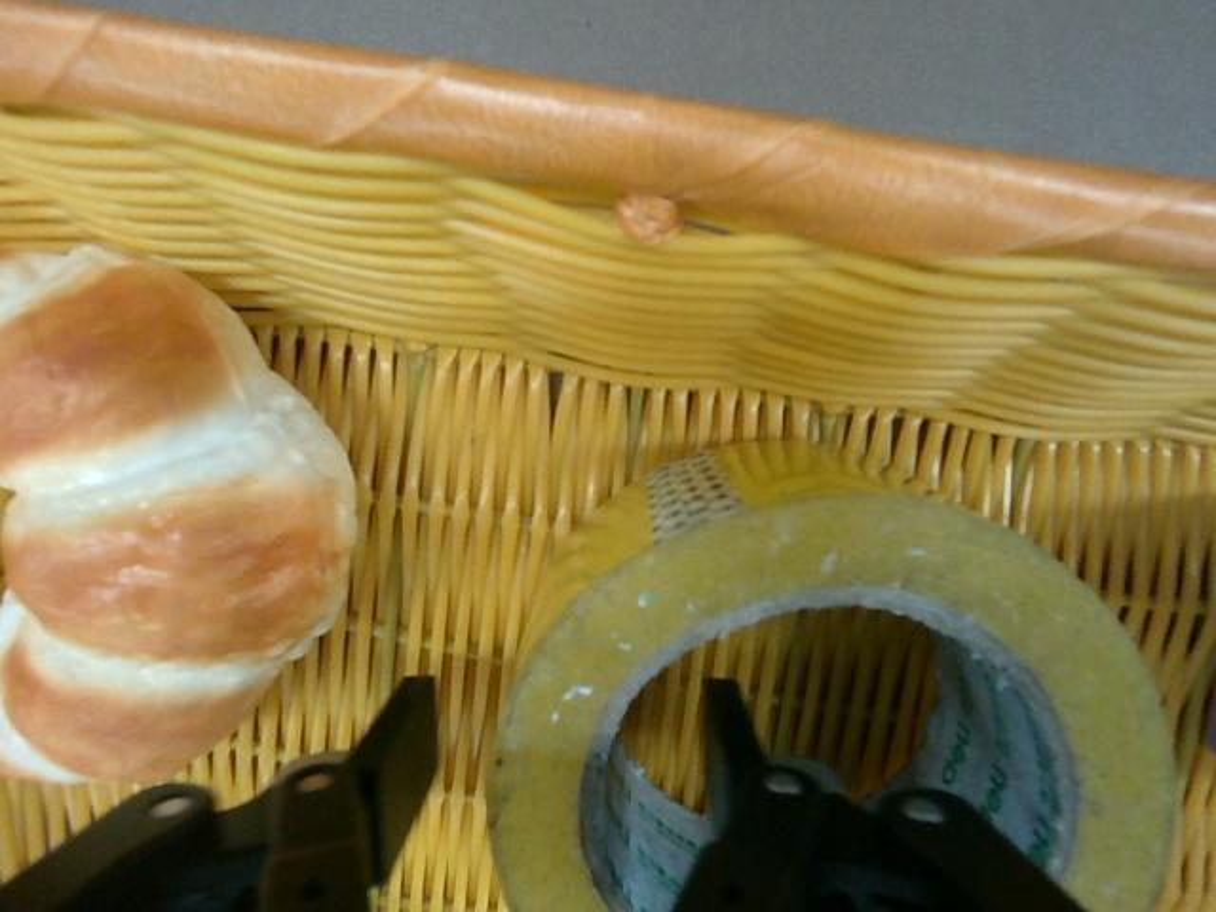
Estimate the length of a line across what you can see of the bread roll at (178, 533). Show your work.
True size ≈ 8.8 cm
Edge pixels: (178, 272), (178, 770)
Size in the image = 770 - 272 = 498 px
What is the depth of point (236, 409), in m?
0.120
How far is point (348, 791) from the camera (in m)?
0.112
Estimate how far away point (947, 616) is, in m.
0.113
